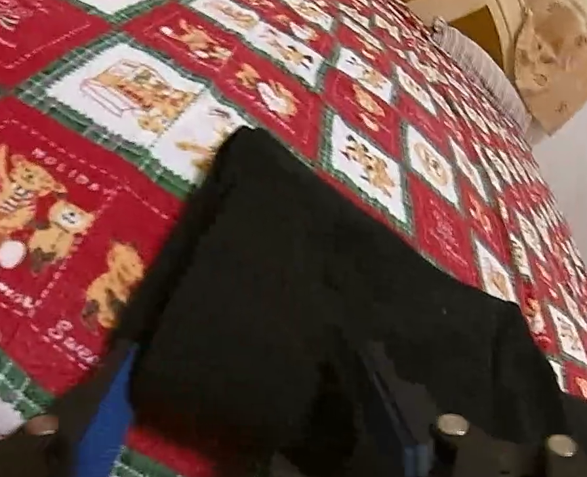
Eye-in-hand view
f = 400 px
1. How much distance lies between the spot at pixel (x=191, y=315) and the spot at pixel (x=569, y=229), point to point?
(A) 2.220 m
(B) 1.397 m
B
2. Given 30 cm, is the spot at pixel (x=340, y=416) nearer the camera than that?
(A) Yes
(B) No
A
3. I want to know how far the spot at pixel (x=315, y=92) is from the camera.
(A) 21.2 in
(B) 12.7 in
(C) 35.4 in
B
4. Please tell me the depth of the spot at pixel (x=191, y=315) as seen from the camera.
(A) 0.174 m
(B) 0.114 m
B
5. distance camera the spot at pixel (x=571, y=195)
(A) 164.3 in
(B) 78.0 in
B
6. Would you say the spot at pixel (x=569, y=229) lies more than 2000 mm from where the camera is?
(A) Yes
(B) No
B
